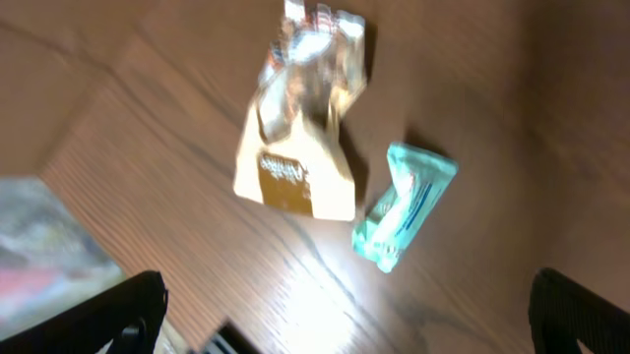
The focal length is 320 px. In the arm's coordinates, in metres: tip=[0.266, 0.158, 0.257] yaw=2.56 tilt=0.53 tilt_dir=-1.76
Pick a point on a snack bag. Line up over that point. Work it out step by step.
Snack bag: pixel (293, 176)
Spot straight below the gripper: (367, 215)
Offset right in the picture ≈ -0.074 m
Offset up in the picture ≈ 0.041 m
Picture right, in the arm's axes = (cos(yaw), sin(yaw)) = (cos(2.56), sin(2.56)) = (-0.836, 0.549)
Picture up, in the arm's axes = (-sin(yaw), cos(yaw)) = (-0.549, -0.836)
Move = offset right × picture right + offset up × picture up = -0.074 × (-0.836, 0.549) + 0.041 × (-0.549, -0.836) = (0.039, -0.075) m
Goal = tip + move = (0.266, 0.158) + (0.039, -0.075) = (0.305, 0.083) m
Distance to move = √(0.039² + (-0.075)²) = 0.085 m
Already lined up (within 0.02 m)? 0.085 ≥ 0.02, so no
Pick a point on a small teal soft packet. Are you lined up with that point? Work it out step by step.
Small teal soft packet: pixel (423, 170)
Spot straight below the gripper: (367, 215)
Offset right in the picture ≈ 0.055 m
Offset up in the picture ≈ 0.047 m
Picture right, in the arm's axes = (cos(yaw), sin(yaw)) = (cos(2.56), sin(2.56)) = (-0.836, 0.549)
Picture up, in the arm's axes = (-sin(yaw), cos(yaw)) = (-0.549, -0.836)
Move = offset right × picture right + offset up × picture up = 0.055 × (-0.836, 0.549) + 0.047 × (-0.549, -0.836) = (-0.072, -0.009) m
Goal = tip + move = (0.266, 0.158) + (-0.072, -0.009) = (0.194, 0.149) m
Distance to move = √((-0.072)² + (-0.009)²) = 0.073 m
Lined up (within 0.02 m)? 0.073 ≥ 0.02, so no
